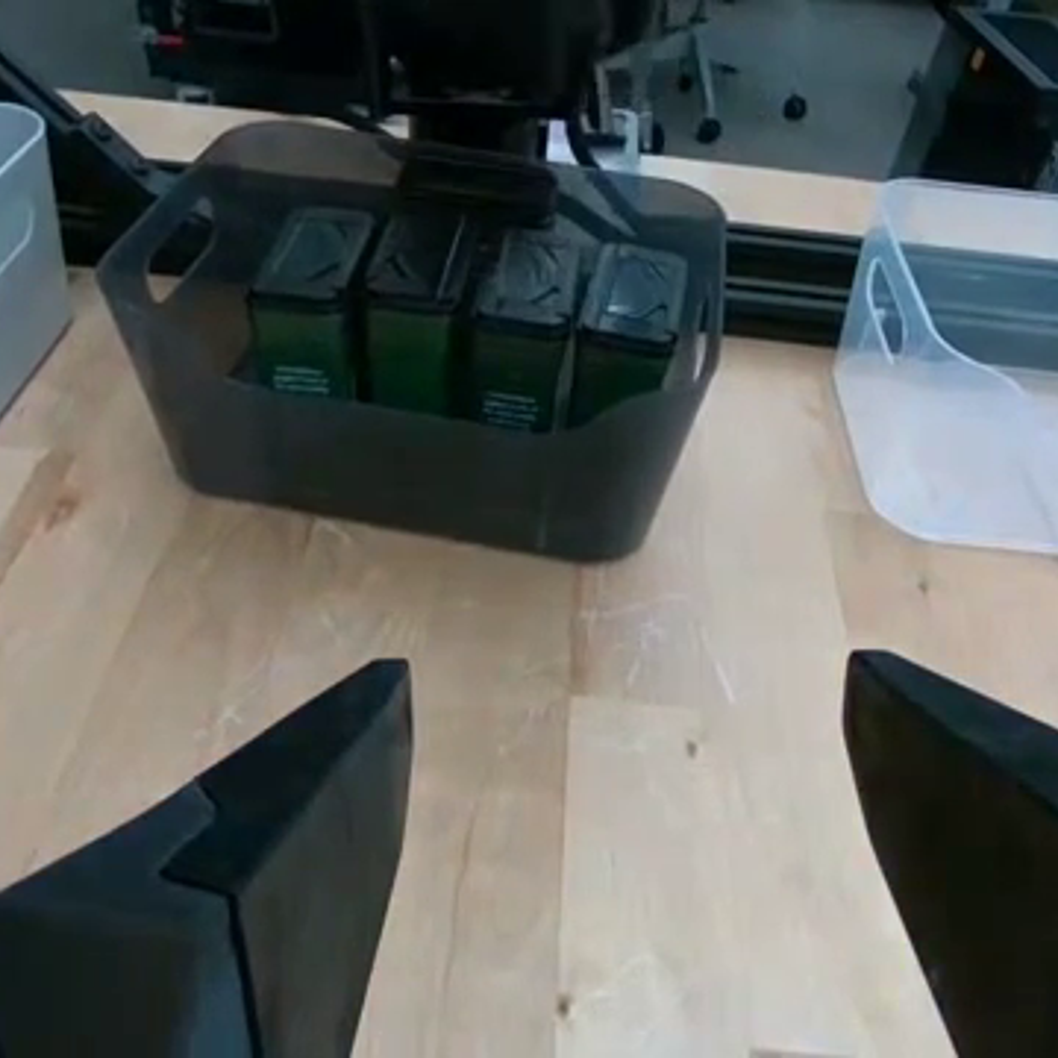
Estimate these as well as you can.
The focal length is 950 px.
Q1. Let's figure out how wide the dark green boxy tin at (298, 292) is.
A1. roughly 3.0 centimetres

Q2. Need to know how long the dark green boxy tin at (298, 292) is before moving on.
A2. My estimate is 6.2 centimetres.

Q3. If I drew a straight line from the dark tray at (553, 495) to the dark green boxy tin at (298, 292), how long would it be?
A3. I get 10.0 centimetres.

